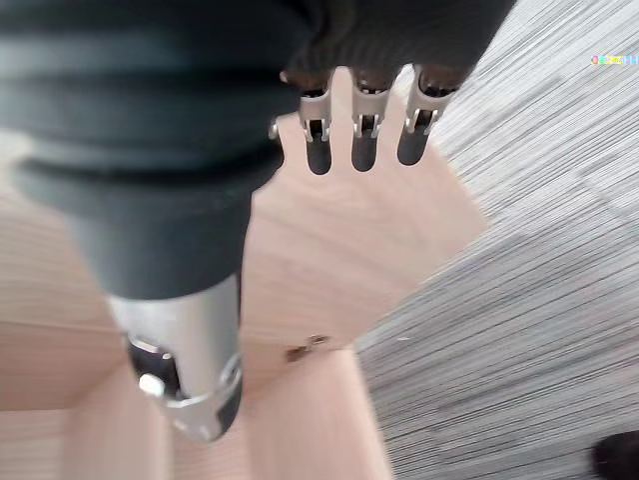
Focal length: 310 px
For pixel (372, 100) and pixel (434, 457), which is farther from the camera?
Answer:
Pixel (434, 457).
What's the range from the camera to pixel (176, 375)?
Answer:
About 9.9cm.
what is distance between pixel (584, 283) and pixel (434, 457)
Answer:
About 49.7cm.
